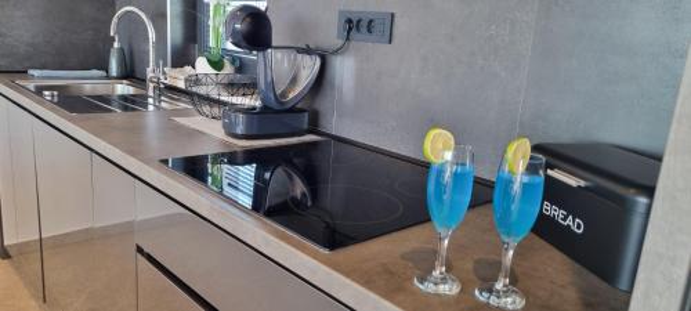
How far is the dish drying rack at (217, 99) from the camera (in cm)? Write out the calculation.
Opposite edges: (185, 88), (257, 88)
Real size ≈ 27.6 cm
Size in pixels = 257 - 185 = 72 px
Focal length ≈ 520 px
Distance = focal length · real size / size in pixels = 520 · 27.6 / 72 = 199.3 cm
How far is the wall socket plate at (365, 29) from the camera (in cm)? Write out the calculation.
Opposite edges: (337, 24), (392, 28)
Real size ≈ 16.7 cm
Size in pixels = √((392 - 337)² + (28 - 24)²) = 55 px
Distance = focal length · real size / size in pixels = 520 · 16.7 / 55 = 157.9 cm
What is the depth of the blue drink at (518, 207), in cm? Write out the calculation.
Opposite edges: (525, 173), (517, 242)
Real size ≈ 9.1 cm
Size in pixels = √((525 - 517)² + (242 - 173)²) = 69 px
Distance = focal length · real size / size in pixels = 520 · 9.1 / 69 = 68.6 cm
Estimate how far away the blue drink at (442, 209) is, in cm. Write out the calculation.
Opposite edges: (456, 145), (438, 294)
Real size ≈ 20.3 cm
Size in pixels = √((456 - 438)² + (294 - 145)²) = 150 px
Distance = focal length · real size / size in pixels = 520 · 20.3 / 150 = 70.4 cm
